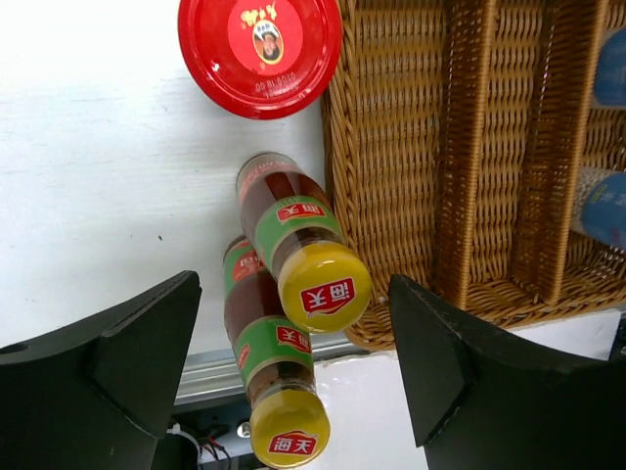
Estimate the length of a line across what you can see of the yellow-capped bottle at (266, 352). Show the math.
True size ≈ 3.8 cm
Opposite edges: (236, 359), (309, 343)
Size in pixels = √((309 − 236)² + (359 − 343)²) = 75 px
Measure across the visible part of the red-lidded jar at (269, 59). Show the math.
True size ≈ 6.2 cm
Opposite edges: (184, 59), (337, 59)
Size in pixels = 337 − 184 = 153 px
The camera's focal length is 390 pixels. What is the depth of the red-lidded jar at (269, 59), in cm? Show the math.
Depth = focal length × true size ÷ size in pixels = 390 × 6.2 ÷ 153 = 15.8 cm
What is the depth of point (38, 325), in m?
0.311
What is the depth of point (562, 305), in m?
0.336
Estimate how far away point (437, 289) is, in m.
0.349
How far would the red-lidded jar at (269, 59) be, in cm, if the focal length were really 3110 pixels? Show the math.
Depth = focal length × true size ÷ size in pixels = 3110 × 6.2 ÷ 153 = 126.0 cm
